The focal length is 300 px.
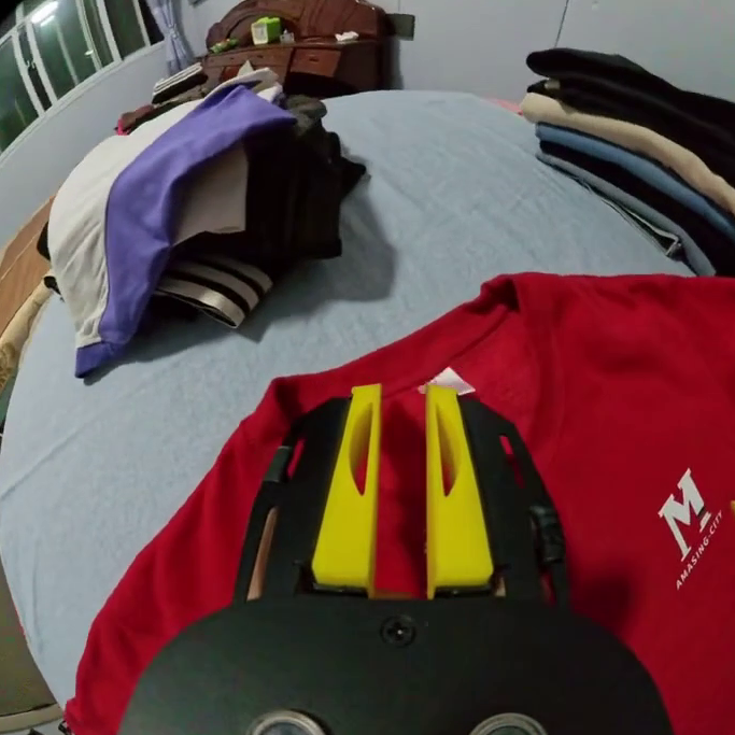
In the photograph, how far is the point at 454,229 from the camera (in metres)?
0.254

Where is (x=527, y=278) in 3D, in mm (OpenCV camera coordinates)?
(108, -63, 185)

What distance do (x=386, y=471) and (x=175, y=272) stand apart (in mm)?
206

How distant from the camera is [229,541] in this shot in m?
0.147

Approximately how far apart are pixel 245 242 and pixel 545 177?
0.356m

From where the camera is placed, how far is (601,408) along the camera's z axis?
16.7 cm

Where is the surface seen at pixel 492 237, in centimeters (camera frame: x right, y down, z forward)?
(11.1, -12.1, 25.0)

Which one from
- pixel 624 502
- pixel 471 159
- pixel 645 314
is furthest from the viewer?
pixel 471 159

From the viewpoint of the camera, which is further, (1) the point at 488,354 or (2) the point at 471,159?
(2) the point at 471,159

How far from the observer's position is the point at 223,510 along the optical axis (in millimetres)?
153

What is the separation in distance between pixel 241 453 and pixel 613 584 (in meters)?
0.247

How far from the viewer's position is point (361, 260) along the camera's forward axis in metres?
0.242

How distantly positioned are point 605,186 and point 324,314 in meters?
0.383

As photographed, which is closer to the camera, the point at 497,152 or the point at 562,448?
the point at 562,448

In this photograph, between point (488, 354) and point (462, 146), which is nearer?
point (488, 354)

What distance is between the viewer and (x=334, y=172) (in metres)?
0.193

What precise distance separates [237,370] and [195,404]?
4.0cm

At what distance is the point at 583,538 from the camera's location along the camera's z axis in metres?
0.134

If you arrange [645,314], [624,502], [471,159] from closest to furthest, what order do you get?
[624,502]
[645,314]
[471,159]

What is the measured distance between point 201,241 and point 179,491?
173 millimetres

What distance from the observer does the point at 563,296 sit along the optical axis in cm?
18.4

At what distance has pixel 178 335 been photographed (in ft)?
0.742

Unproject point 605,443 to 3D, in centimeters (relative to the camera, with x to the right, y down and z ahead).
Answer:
(15.7, 4.8, 15.7)
